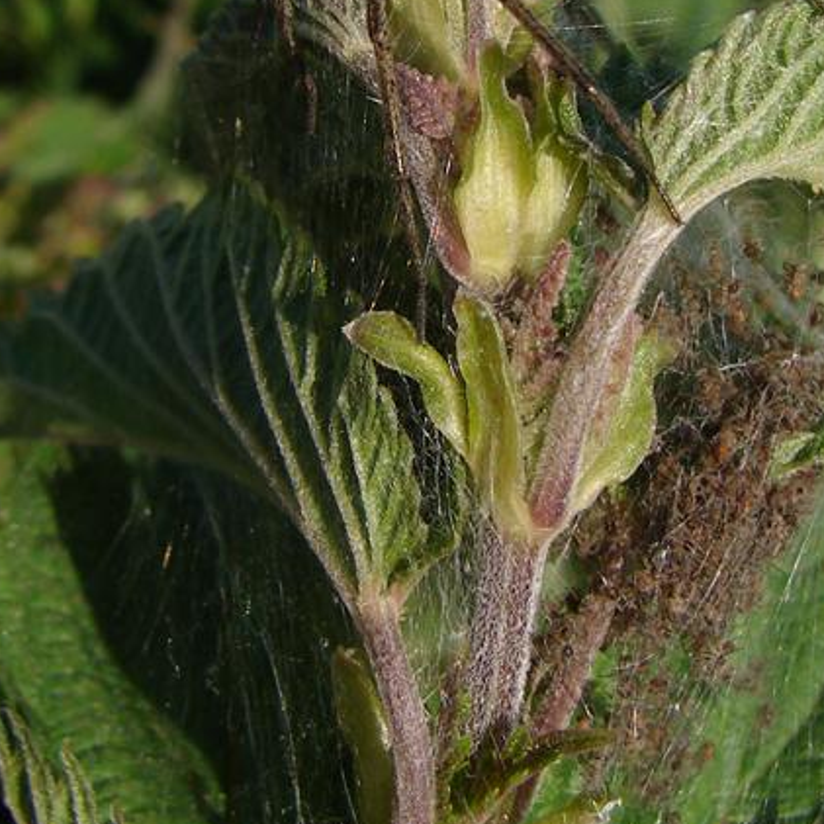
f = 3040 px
Prompt: Looking at this photo, what's the depth of the point at (609, 545)? Measure in mm.
Response: Seen from the camera, the point at (609, 545) lies at a depth of 144 millimetres.

Prompt: Looking at this photo, what's the depth of the cluster of spiderlings? Measure in mm.
Response: Seen from the camera, the cluster of spiderlings lies at a depth of 142 millimetres.

Prompt: Looking at this photo, what's the depth of the green leaf at (165, 748)? Measure in mm.
Response: Seen from the camera, the green leaf at (165, 748) lies at a depth of 160 millimetres.

Prompt: Looking at this photo, what's the depth of the point at (98, 503)? Measure in mm.
Response: Seen from the camera, the point at (98, 503) lies at a depth of 174 millimetres.

Prompt: Looking at this photo, what's the depth of the point at (28, 374)? Measure in mm.
Response: Seen from the camera, the point at (28, 374) lies at a depth of 167 millimetres.

Prompt: Looking at this photo, what's the depth of the point at (112, 686)? Measure in mm.
Response: Seen from the camera, the point at (112, 686) lies at a depth of 163 millimetres.

